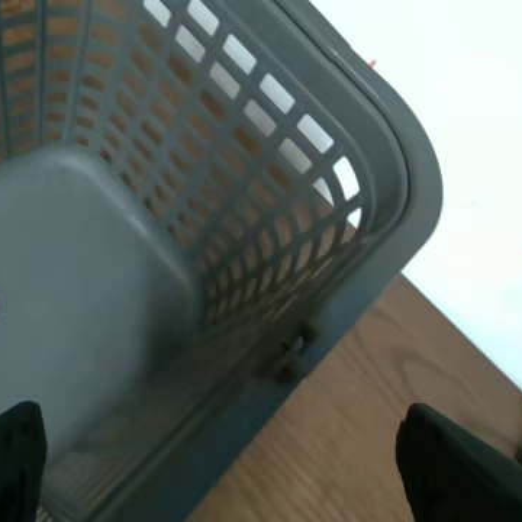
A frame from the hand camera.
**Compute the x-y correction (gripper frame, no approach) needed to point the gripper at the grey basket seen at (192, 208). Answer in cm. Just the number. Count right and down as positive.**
-2, 7

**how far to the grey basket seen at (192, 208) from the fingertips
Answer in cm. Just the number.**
33

